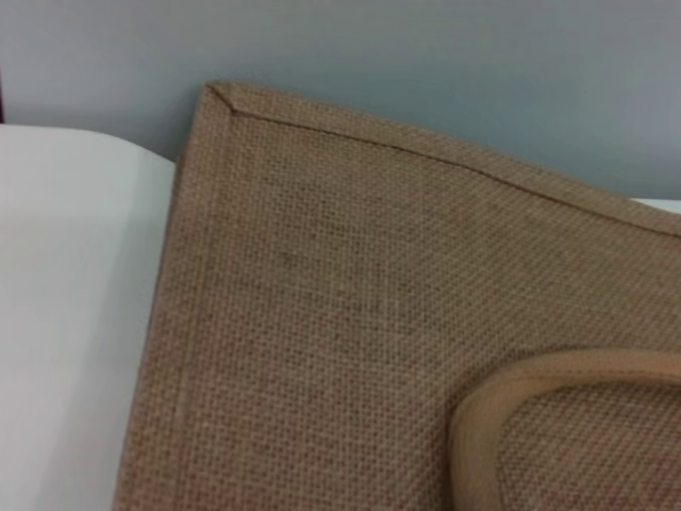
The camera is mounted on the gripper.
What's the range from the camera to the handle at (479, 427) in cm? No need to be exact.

Approx. 19 centimeters

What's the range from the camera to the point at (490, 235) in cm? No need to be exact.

Approx. 24 centimeters

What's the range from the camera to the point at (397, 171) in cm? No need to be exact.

Approx. 25 centimeters

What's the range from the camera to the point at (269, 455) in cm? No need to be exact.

Approx. 17 centimeters

